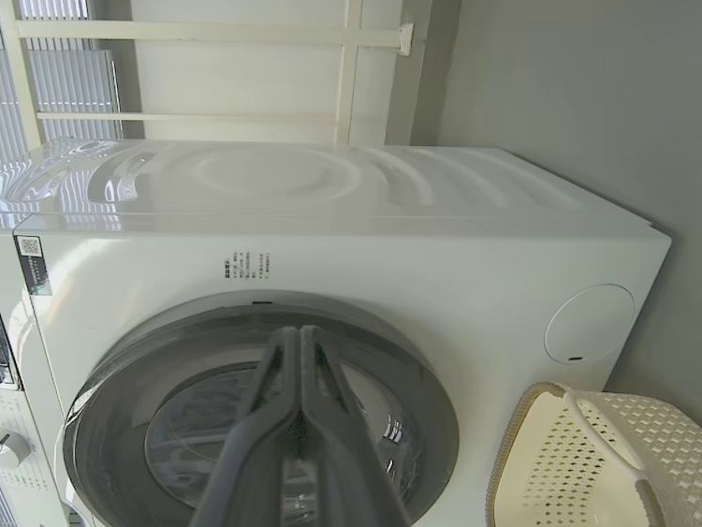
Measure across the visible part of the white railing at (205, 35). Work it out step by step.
True span: about 86.8 cm
Endpoints: (3, 39), (412, 32)
Apparent span = sqrt((412 - 3)^2 + (39 - 32)^2) = 409 px
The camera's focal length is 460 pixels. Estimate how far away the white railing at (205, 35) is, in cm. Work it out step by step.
Depth = focal length * true span / apparent span = 460 * 86.8 / 409 = 97.6 cm
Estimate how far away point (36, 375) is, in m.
0.490
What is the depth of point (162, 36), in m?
0.954
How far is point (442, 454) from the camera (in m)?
0.514
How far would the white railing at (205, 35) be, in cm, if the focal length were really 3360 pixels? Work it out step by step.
Depth = focal length * true span / apparent span = 3360 * 86.8 / 409 = 713.1 cm
